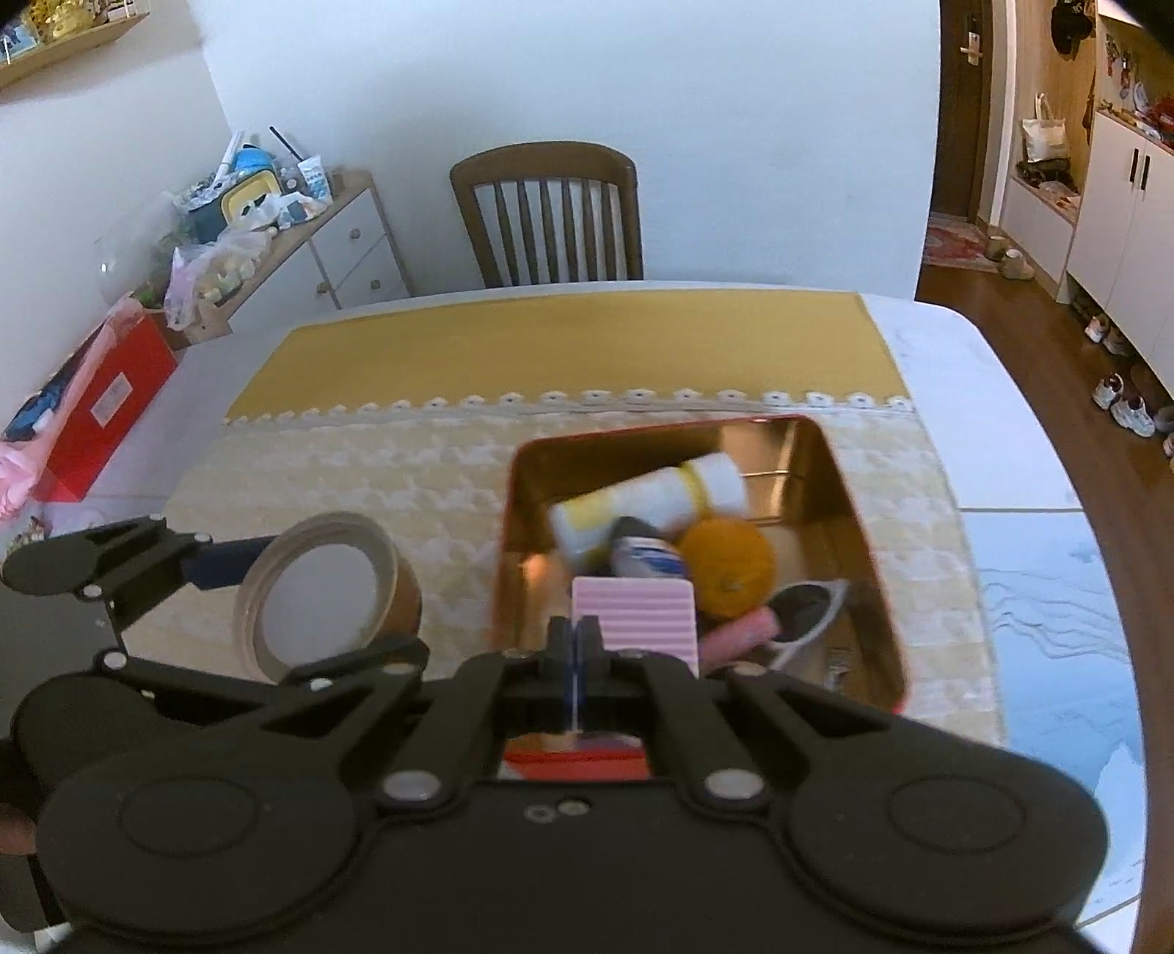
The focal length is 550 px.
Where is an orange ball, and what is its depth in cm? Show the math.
Position in the image: (727, 555)
Opposite edges: (715, 517), (746, 613)
Size in pixels = √((746 − 715)² + (613 − 517)²) = 101 px
True size ≈ 5.0 cm
Depth = focal length × true size / size in pixels = 550 × 5.0 / 101 = 27.2 cm
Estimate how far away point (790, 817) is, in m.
0.048
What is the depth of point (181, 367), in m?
0.658
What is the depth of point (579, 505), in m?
0.290
